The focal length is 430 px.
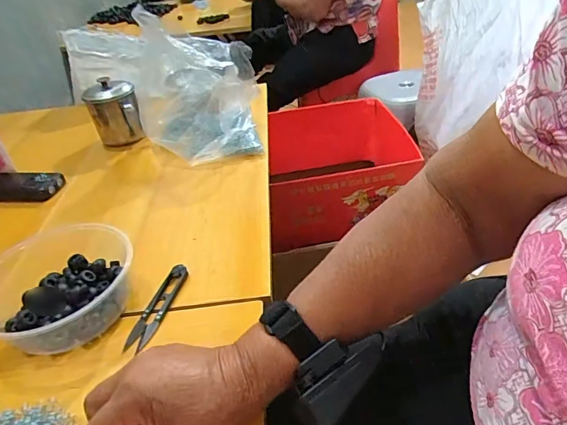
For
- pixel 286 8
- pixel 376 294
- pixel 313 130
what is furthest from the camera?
pixel 286 8

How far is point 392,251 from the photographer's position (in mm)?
309

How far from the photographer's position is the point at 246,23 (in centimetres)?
139.2

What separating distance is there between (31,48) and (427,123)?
103.3cm

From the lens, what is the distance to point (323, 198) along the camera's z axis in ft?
2.86

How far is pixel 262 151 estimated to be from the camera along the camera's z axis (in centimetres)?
65.9

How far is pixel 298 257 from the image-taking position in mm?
877

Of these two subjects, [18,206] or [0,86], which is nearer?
[18,206]

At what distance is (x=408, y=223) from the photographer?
31.1 cm

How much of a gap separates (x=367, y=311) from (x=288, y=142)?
873 mm

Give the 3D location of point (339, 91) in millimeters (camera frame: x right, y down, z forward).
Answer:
(199, -428, 1509)

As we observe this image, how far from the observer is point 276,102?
158.6cm

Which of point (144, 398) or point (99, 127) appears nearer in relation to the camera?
point (144, 398)

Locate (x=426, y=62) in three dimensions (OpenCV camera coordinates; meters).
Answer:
(0.368, -0.386, 1.088)

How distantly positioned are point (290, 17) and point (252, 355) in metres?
1.36

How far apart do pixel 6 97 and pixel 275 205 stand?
82.0 centimetres

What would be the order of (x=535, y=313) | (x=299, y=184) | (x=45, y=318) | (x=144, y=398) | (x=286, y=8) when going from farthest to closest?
(x=286, y=8)
(x=299, y=184)
(x=45, y=318)
(x=144, y=398)
(x=535, y=313)

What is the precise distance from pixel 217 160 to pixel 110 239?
0.730ft

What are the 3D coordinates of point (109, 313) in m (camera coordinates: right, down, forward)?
(-0.166, 0.097, 0.421)

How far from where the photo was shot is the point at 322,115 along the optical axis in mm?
1142

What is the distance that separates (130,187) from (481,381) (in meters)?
0.50

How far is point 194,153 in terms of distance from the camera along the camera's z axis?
677 mm

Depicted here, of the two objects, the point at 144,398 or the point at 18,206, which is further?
the point at 18,206
